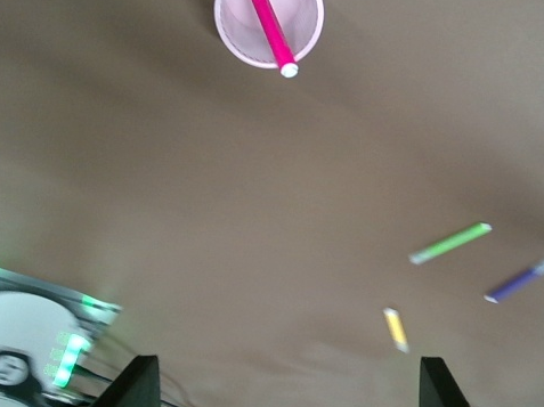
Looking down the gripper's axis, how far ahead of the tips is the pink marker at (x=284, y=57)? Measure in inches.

about 9.0 in

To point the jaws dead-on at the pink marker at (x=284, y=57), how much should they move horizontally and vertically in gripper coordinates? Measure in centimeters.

2.0 cm left, 16.5 cm up

